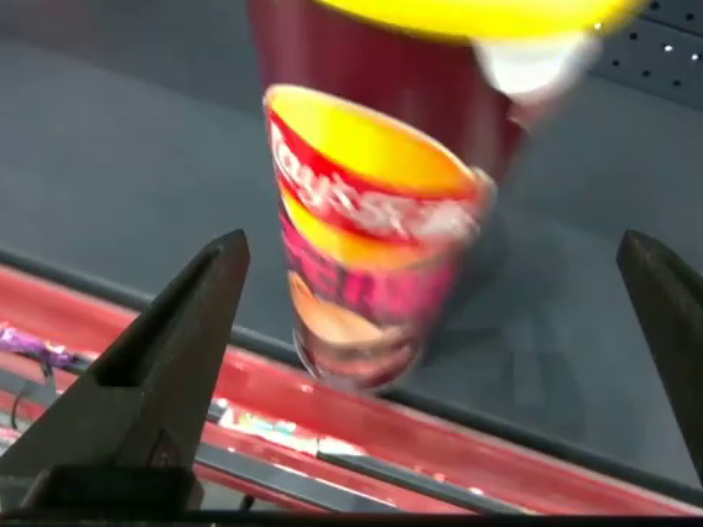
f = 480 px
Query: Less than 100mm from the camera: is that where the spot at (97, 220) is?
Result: nope
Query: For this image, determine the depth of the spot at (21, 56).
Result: about 325mm
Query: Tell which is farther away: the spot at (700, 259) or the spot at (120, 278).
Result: the spot at (700, 259)
